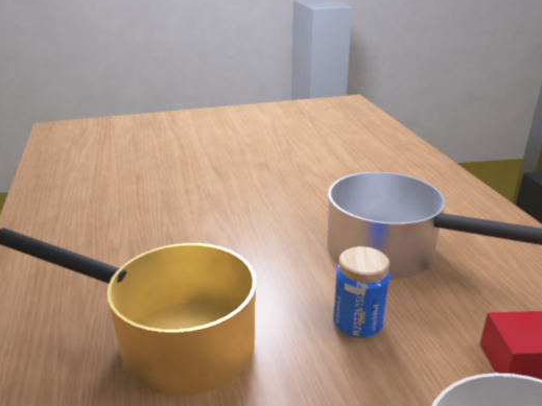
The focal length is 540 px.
Depth estimate for point (108,163), please. Roughly is fine.

1162 millimeters

distance from camera to point (447,197)? Roughly is fine.

1015 millimeters

i need the depth for point (83,221)
Roughly is fine.

937 millimeters

Find the distance between the jar near (360,291) and the camera. Roughly is fine.

637 millimeters

Estimate the distance between the camera and the pot near (170,303). Roughly is fine.

725 millimeters

Depth of point (235,12) minus depth of point (131,369)? Roughly is fine.

2163 millimeters

How far into the scene is point (409,152), counting from the camera? Roughly is fine.

1206 millimeters

distance camera point (174,169)
Roughly is fine.

1132 millimeters

